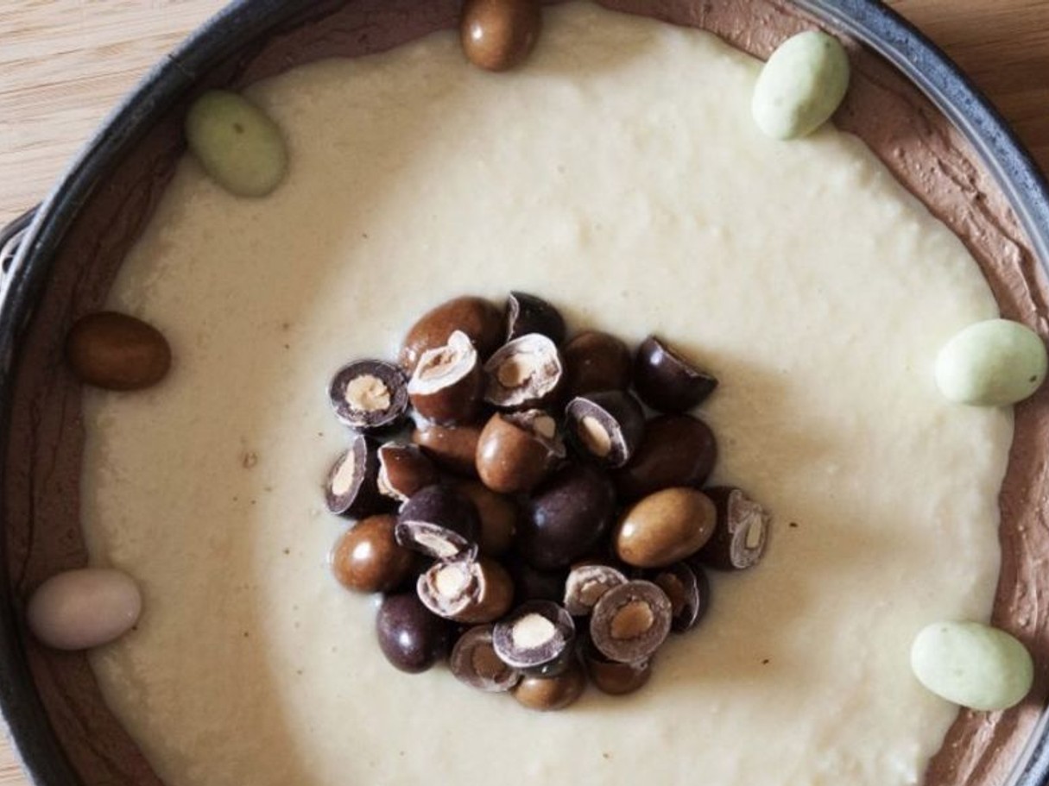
Q1. Can you measure the mint green chocolate egg at (973, 665) to the surface at (255, 163), in meters?
A1. About 0.189 m apart.

Q2. So how far away from us is the mint green chocolate egg at (973, 665) in this picture, in meters?
A2. Roughly 0.454 m.

Q3. Guess how far the surface at (816, 116) is from the lens. Use meters.
A3. 0.460 m.

Q4. Tell me how far it is between the surface at (622, 279) and the surface at (117, 393). Use meters.
A4. That's roughly 0.113 m.

